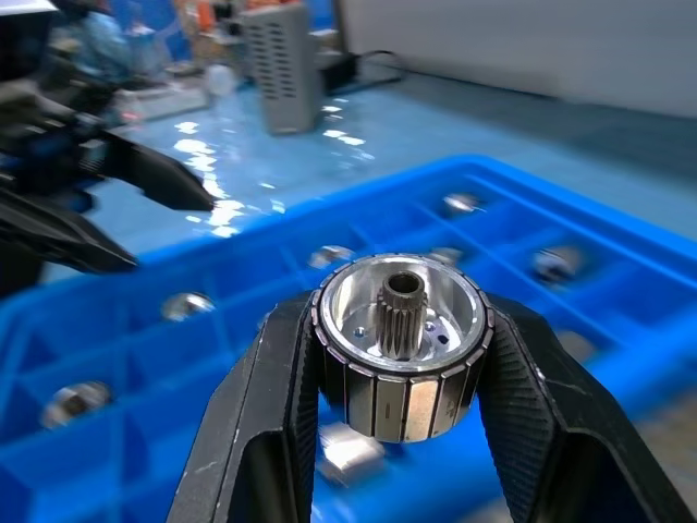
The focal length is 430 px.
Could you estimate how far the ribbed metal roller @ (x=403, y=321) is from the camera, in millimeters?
Around 81mm
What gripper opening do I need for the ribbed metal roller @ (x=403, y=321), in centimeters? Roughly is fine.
Around 3cm
